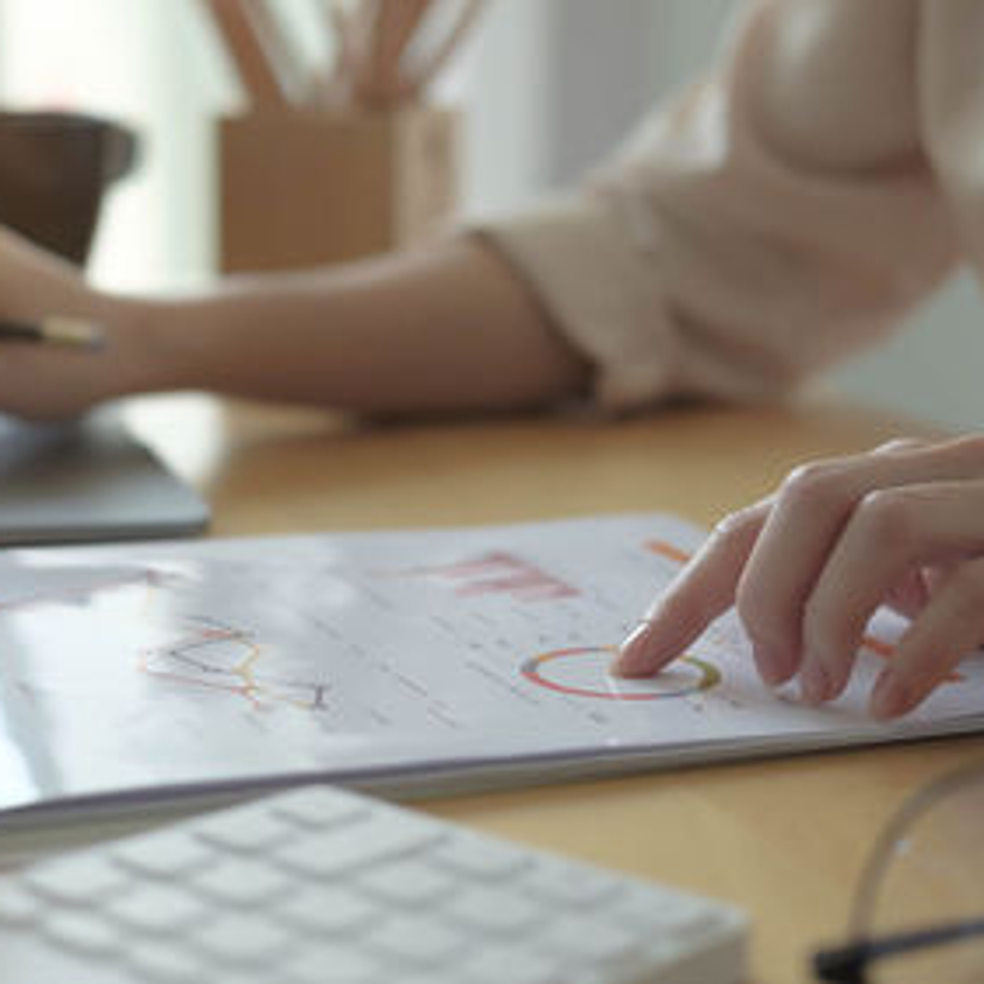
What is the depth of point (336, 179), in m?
1.279
